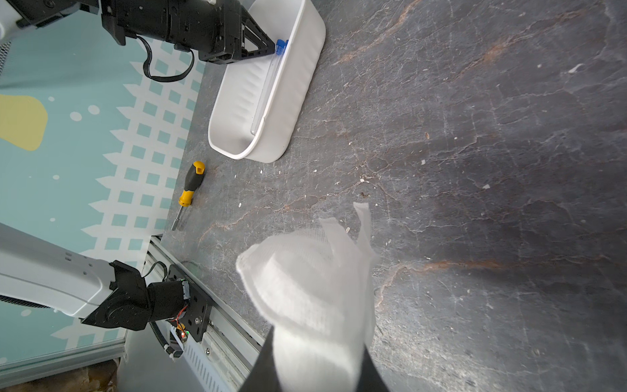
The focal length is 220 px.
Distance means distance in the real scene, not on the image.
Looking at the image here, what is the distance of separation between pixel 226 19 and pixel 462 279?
38.0 centimetres

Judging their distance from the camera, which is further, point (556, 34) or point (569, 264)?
point (556, 34)

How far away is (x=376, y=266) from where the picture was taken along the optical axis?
0.23 metres

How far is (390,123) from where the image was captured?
0.812ft

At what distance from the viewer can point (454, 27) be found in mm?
222

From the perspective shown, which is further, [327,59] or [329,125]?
[327,59]

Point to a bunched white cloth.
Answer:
(307, 291)

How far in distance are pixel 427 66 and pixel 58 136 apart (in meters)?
0.76

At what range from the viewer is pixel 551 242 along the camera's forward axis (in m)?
0.16

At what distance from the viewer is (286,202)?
0.33m

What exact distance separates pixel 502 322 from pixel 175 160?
0.80m

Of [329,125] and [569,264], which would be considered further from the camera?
[329,125]

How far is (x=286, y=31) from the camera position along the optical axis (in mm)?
380

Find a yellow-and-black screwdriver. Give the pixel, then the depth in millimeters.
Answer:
(190, 185), 506 millimeters

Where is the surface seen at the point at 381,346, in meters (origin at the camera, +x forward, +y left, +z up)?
(0.214, -0.063, -0.132)

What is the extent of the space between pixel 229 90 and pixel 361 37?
233 mm

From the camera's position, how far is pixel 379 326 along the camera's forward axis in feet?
0.72

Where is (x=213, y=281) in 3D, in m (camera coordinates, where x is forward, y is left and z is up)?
(0.414, 0.185, -0.146)

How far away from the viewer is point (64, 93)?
0.50 metres
